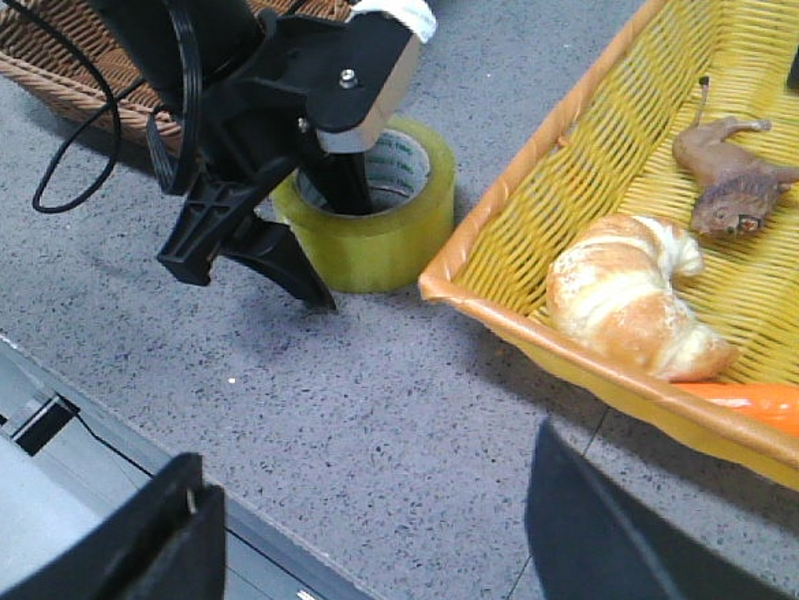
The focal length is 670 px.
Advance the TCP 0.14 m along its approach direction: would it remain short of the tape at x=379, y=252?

yes

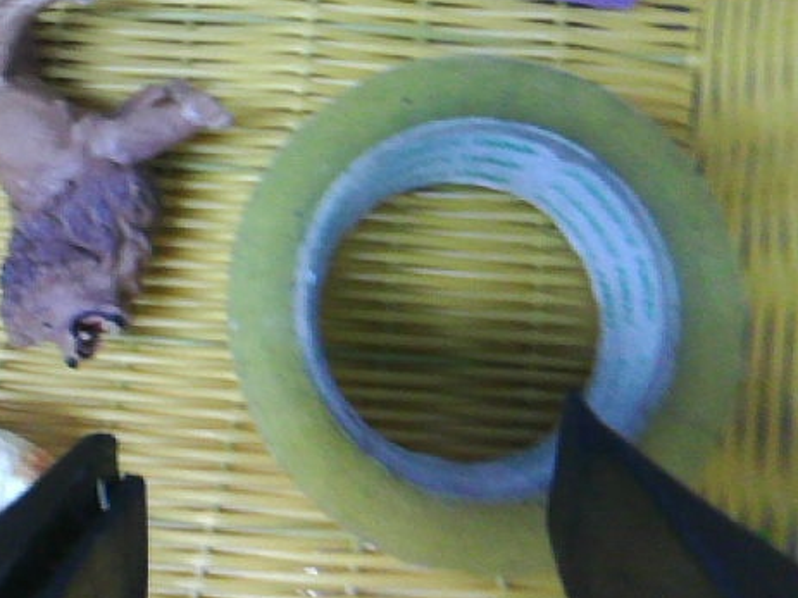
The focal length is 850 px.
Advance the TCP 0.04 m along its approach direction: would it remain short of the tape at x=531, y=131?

yes

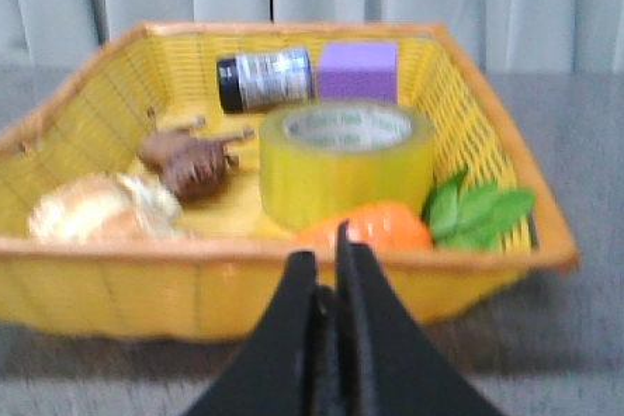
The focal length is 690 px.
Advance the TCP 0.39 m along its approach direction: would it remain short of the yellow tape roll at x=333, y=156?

no

